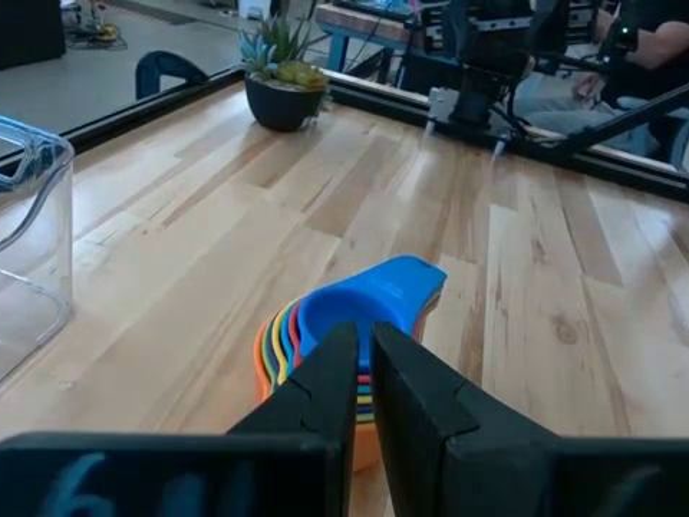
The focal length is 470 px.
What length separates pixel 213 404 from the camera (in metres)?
0.26

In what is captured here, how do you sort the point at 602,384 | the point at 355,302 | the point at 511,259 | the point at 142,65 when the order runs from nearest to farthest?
the point at 355,302, the point at 602,384, the point at 511,259, the point at 142,65

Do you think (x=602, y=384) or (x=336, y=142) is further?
(x=336, y=142)

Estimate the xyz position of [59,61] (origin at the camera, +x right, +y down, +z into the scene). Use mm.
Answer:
(-1944, -1346, 3075)

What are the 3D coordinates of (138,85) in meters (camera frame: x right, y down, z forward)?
(-0.286, -0.240, 0.632)

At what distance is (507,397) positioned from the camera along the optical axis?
1.004 feet

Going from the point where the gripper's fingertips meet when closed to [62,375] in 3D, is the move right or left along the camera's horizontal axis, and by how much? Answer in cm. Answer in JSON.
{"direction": "left", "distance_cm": 16.2}

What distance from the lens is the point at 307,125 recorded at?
645 mm

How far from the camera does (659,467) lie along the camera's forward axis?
0.04m

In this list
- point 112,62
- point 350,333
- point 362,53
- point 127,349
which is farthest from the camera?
point 112,62

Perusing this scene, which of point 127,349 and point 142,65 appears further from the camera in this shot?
point 142,65

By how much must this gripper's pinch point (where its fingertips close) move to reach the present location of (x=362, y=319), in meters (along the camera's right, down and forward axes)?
(0.003, 0.011, 0.130)

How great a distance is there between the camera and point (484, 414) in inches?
2.54

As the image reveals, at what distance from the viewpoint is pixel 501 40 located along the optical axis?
541 mm

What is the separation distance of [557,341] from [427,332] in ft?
0.35

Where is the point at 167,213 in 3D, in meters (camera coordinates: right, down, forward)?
(-0.155, -0.039, 0.398)

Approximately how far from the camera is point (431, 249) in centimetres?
43.9

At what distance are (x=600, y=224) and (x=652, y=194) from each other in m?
0.20

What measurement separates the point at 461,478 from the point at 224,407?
0.22 m

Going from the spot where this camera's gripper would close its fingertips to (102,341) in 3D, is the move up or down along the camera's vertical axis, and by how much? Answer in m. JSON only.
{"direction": "down", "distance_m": 0.030}

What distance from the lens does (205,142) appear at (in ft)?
1.75

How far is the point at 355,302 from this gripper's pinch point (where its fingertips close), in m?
0.13

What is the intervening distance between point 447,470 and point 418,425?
1.1 cm

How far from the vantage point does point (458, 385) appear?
0.07 metres

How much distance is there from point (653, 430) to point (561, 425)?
0.07 m
